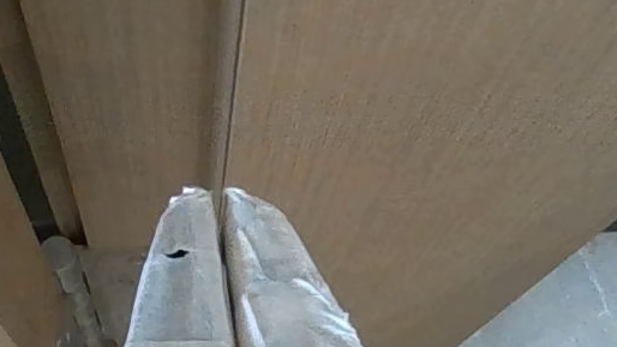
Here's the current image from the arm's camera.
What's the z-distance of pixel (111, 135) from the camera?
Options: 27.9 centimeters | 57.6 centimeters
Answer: 27.9 centimeters
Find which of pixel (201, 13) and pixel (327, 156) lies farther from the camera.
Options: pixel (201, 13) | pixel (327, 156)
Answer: pixel (327, 156)
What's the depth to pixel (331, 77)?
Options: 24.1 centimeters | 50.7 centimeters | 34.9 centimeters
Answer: 24.1 centimeters
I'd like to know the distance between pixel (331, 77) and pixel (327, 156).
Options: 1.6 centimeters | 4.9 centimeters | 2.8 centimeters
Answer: 4.9 centimeters
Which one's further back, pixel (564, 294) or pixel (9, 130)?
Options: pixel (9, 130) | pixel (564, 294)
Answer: pixel (564, 294)
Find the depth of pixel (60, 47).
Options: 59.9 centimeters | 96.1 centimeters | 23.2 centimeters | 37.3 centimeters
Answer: 23.2 centimeters
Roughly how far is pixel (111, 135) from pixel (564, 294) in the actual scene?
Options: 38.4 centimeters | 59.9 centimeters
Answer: 59.9 centimeters
